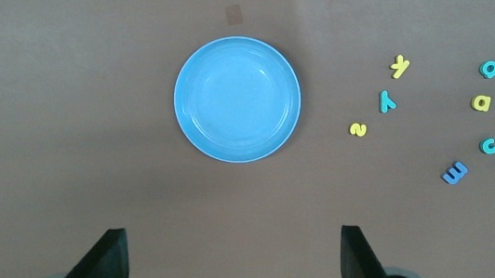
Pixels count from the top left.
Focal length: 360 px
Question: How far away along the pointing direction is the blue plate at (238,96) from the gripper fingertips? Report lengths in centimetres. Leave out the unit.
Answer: 41.8

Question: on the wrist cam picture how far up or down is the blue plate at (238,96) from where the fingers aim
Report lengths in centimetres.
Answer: up: 2.8

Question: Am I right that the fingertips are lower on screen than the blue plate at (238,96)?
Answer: yes

